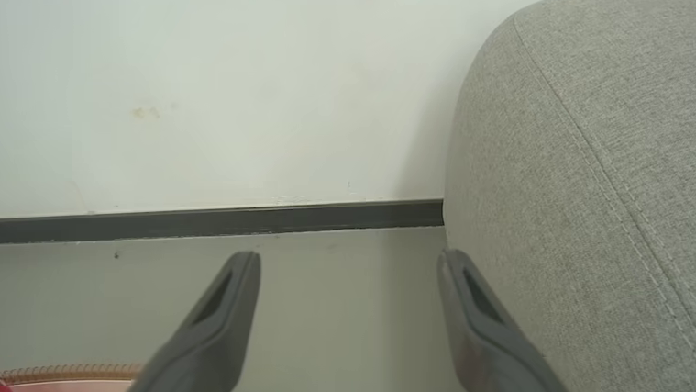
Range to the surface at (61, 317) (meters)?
about 0.592 m

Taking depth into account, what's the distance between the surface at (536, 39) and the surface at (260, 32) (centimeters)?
about 28.7 cm

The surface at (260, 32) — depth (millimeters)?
about 495 mm

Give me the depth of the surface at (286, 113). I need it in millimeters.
about 550 mm

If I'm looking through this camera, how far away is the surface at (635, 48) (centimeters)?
about 25.9 cm

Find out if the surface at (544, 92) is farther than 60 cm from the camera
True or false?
false

